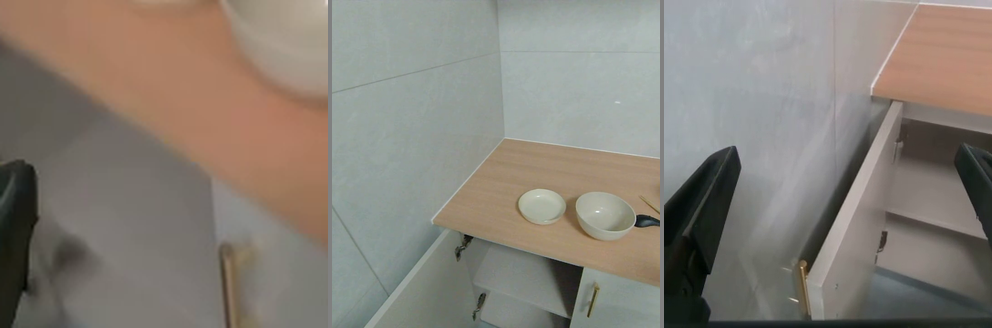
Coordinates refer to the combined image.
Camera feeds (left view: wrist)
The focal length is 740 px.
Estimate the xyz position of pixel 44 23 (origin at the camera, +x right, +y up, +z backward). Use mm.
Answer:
(-86, 103, -569)

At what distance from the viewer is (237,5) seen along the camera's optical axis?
46.9 centimetres

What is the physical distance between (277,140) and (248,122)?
0.025 meters

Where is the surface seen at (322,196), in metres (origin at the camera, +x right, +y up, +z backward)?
(0.097, -0.021, -0.432)

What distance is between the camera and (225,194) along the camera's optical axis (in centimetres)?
50.7

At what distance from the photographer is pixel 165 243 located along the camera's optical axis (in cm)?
87.0

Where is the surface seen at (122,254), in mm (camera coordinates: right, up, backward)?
(-45, -110, -871)

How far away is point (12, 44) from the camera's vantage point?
0.565 m

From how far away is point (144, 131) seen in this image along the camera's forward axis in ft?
1.606

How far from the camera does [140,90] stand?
509mm

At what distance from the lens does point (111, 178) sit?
0.949 m

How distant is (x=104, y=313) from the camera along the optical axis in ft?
3.759

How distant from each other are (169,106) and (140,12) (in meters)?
0.105

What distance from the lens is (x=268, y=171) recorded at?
17.67 inches
